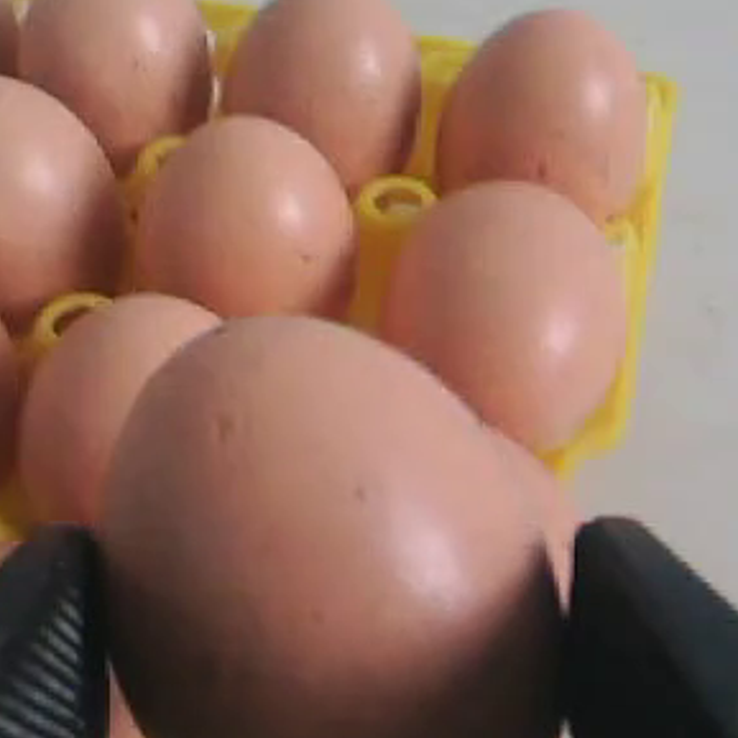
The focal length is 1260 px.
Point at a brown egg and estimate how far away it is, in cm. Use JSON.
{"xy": [333, 603], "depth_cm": 9.9}
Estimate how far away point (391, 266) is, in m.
0.23
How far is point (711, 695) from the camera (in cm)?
8.4
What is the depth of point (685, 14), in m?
0.39
